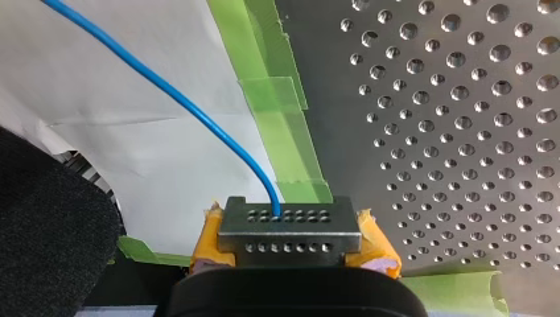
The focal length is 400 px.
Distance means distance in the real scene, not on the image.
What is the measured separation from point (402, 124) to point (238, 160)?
13.5cm

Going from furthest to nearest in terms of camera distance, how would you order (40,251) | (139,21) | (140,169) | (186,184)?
(40,251)
(140,169)
(186,184)
(139,21)

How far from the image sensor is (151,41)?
276 mm

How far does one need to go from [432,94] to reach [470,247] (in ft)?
0.446

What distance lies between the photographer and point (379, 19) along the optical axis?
0.204 meters

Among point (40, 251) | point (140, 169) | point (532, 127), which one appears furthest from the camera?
point (40, 251)

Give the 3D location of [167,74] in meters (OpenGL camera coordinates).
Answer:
(-0.084, 0.070, -0.292)

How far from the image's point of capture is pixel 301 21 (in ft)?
0.719

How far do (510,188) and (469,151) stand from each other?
3.7 centimetres

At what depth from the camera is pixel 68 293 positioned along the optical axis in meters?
0.436

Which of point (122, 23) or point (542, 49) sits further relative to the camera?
point (122, 23)

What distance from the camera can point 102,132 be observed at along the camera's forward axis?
15.42 inches

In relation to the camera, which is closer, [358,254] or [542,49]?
[358,254]

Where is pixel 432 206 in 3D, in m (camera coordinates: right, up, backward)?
(0.106, -0.026, -0.280)

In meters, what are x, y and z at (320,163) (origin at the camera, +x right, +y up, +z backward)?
(0.028, 0.005, -0.289)

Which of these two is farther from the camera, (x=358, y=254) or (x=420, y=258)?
(x=420, y=258)

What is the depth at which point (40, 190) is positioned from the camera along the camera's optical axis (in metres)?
0.448

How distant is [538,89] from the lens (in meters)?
0.200

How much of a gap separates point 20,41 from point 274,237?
335 mm

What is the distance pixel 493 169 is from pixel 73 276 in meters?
0.429

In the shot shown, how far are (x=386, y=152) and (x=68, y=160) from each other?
0.395 m

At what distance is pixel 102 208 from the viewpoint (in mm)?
484

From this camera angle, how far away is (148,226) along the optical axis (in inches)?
18.54
